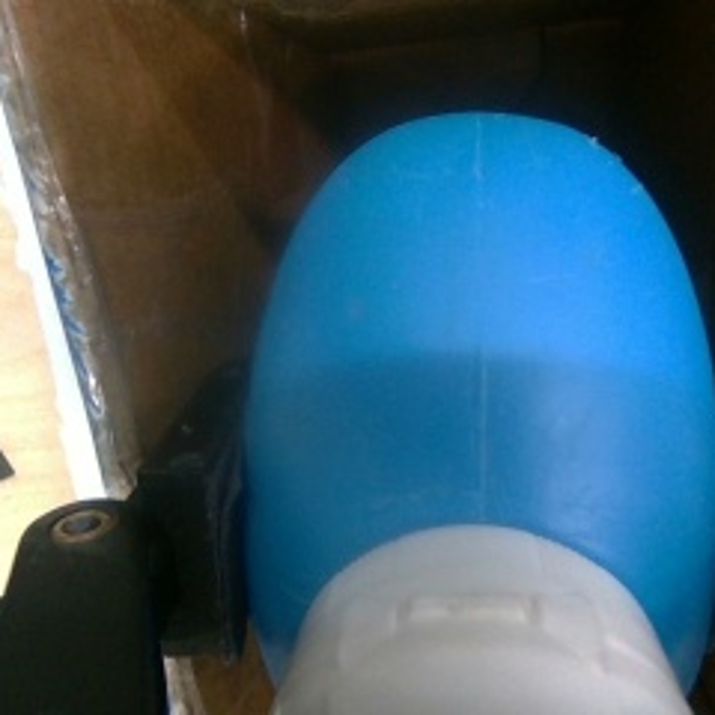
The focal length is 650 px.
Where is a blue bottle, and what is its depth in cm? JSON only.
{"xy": [484, 373], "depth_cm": 6.9}
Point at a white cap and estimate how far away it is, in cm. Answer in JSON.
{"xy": [451, 603], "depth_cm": 5.6}
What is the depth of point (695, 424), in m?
0.074
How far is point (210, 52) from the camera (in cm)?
11.0
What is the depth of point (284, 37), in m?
0.149
